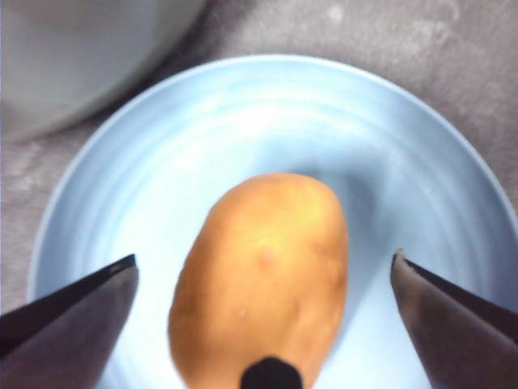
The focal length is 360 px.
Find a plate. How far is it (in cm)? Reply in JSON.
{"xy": [244, 113], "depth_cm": 17.0}
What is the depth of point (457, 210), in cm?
15.2
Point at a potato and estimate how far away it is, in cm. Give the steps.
Position in the image: (263, 276)
Endpoints: (178, 281), (346, 281)
Apparent size = 346 - 178 = 168 px
True size ≈ 5.5 cm
Distance from the camera = focal length * true size / apparent size = 360 * 5.5 / 168 = 11.8 cm
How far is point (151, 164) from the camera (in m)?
0.175
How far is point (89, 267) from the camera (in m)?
0.175
